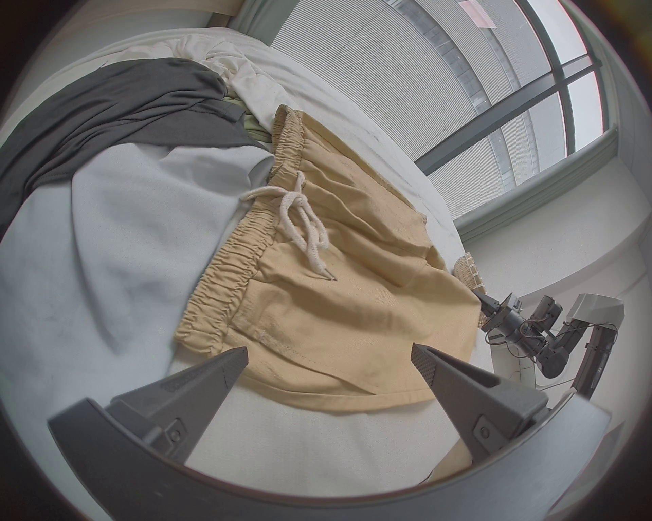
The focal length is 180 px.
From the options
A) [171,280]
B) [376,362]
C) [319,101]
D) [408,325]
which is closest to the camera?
[171,280]

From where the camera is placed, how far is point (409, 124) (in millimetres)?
958

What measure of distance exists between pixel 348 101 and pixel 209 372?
104.4cm

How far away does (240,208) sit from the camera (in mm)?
144

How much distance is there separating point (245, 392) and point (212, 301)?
6.6 centimetres

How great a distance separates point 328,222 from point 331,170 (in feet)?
0.201

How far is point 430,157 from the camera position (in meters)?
1.113

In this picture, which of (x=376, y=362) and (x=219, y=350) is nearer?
(x=219, y=350)

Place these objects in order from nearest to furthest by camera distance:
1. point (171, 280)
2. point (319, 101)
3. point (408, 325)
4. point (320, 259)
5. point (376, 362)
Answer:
point (171, 280) → point (320, 259) → point (376, 362) → point (408, 325) → point (319, 101)

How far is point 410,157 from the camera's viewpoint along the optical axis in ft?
3.873

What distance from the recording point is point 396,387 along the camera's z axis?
16.7cm

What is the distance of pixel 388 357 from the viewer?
18.0 cm

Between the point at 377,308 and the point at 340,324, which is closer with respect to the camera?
the point at 340,324

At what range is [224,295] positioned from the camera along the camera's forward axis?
100 mm

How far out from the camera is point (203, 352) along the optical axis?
85 millimetres

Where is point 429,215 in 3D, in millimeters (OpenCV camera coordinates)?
(391, -171, 590)

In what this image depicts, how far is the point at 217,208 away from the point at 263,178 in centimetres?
5.5

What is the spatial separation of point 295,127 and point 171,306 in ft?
0.732

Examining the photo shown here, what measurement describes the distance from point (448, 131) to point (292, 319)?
1599 mm

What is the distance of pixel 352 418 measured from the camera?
0.129 meters

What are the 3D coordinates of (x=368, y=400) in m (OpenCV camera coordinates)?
(0.042, 0.138, 0.143)

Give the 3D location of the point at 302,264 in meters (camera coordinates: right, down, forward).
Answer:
(-0.019, 0.003, 0.142)

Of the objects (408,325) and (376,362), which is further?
(408,325)
